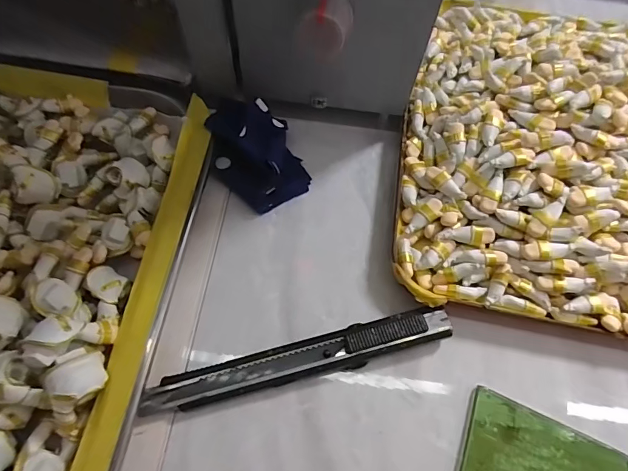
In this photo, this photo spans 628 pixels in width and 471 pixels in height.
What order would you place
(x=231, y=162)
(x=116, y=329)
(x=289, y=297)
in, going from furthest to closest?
(x=231, y=162) → (x=289, y=297) → (x=116, y=329)

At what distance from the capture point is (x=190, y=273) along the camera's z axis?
186 millimetres

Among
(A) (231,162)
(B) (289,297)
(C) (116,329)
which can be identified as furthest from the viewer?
(A) (231,162)

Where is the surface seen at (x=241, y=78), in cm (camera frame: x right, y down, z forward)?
(-3.8, -8.1, 21.4)

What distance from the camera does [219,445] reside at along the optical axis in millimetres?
165

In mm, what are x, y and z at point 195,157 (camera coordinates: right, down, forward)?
(-57, -37, 198)

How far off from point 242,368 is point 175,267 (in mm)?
51

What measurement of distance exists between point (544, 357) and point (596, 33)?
197mm

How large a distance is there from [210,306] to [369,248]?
8.0 centimetres

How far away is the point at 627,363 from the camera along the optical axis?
0.18m

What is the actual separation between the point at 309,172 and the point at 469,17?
0.14 metres

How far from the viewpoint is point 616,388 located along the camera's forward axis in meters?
0.18

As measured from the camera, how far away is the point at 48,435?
6.16 inches

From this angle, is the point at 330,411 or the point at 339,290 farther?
the point at 339,290

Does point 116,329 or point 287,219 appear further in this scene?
point 287,219

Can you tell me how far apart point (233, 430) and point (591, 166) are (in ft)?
0.63

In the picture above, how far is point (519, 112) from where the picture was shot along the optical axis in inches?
8.04

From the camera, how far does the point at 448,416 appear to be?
0.567 feet

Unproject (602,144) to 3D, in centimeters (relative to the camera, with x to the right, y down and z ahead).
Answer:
(13.3, -4.2, 19.1)

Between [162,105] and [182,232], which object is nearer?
[182,232]

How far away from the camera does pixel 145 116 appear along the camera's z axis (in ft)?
0.70

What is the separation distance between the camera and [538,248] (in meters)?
0.18

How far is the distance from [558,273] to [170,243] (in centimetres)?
16.8
